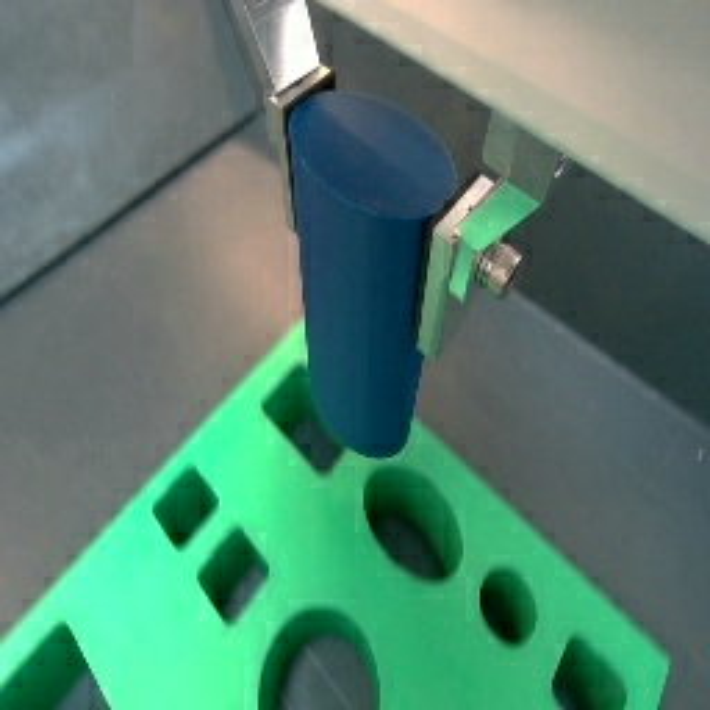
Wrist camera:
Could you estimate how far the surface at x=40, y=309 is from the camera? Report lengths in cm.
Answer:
Estimated at 35.8cm.
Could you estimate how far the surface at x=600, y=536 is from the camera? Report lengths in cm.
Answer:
Estimated at 26.8cm.
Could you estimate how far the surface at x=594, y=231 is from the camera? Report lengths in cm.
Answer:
Estimated at 29.8cm.
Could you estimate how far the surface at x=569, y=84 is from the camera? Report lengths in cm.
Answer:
Estimated at 6.8cm.
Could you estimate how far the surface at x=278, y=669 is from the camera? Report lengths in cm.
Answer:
Estimated at 22.0cm.
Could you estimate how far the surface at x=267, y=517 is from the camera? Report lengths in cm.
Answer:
Estimated at 22.4cm.
